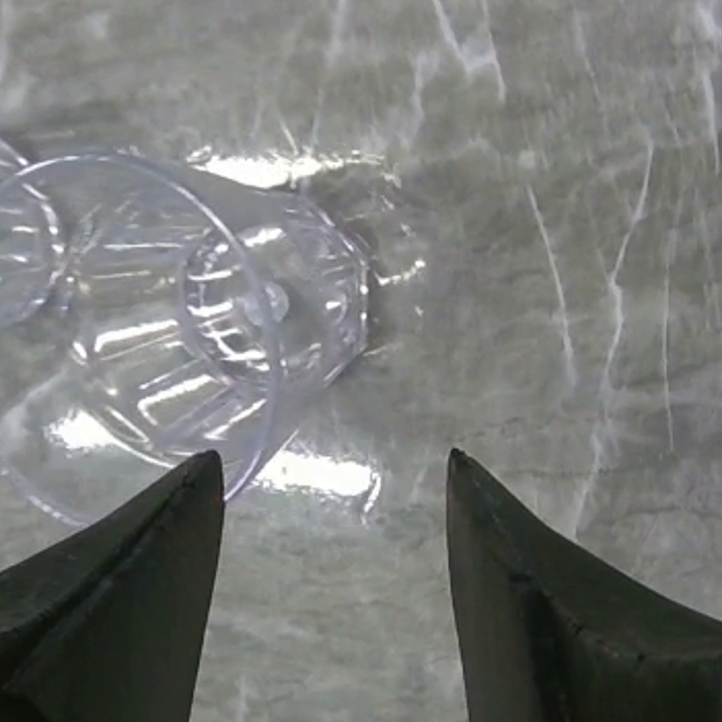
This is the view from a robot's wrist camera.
How far do the fingertips need to slide left or right to match up with the short faceted tumbler near column 204, row 313? Round it.
From here, 5 cm to the left.
Does the TCP fall short of the short faceted tumbler near column 204, row 313 after 7 cm along its heading?
yep
